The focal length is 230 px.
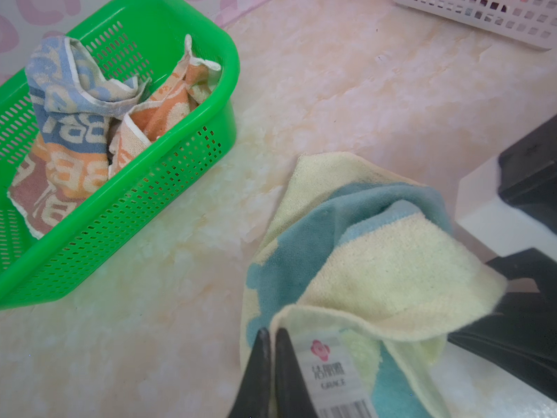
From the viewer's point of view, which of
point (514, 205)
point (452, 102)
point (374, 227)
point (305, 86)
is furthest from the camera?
point (305, 86)

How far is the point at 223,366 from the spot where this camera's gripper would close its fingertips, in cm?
15.4

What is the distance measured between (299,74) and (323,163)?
146 mm

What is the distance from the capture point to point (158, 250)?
0.886 feet

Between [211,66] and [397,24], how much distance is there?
0.25 meters

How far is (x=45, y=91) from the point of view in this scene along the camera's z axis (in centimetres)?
27.0

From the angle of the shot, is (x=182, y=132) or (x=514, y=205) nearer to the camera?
(x=514, y=205)

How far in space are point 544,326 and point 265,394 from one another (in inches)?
5.81

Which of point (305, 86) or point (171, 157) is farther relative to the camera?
point (305, 86)

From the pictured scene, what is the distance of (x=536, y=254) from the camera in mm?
96

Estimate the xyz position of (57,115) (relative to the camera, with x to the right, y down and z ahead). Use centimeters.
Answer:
(-27.0, -10.6, 27.6)

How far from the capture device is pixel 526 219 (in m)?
0.09

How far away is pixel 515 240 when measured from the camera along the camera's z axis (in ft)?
0.32

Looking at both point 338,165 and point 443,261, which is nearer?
point 443,261

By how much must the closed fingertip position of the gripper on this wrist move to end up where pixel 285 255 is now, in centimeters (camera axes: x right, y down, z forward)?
(1.0, -1.2, 11.5)

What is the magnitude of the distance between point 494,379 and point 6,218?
1.811ft

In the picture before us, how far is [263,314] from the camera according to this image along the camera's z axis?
19.1 centimetres

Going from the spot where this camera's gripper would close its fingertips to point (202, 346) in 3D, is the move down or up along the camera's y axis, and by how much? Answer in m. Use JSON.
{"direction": "down", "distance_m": 0.074}

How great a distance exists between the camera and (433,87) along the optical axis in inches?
10.45

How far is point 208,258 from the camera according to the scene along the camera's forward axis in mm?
253

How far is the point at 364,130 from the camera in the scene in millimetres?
266

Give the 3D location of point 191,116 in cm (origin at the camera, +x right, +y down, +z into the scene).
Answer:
(-7.4, -7.3, 19.4)

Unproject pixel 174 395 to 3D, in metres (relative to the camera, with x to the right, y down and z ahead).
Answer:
(-0.096, 0.162, 0.214)

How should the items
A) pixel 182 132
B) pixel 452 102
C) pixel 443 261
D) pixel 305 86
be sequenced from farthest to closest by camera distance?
pixel 305 86
pixel 452 102
pixel 182 132
pixel 443 261

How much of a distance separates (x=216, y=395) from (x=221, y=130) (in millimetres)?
236

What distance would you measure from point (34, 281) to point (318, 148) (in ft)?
1.01

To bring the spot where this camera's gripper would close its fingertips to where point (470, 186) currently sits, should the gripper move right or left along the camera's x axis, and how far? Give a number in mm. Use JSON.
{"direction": "right", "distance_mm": 89}
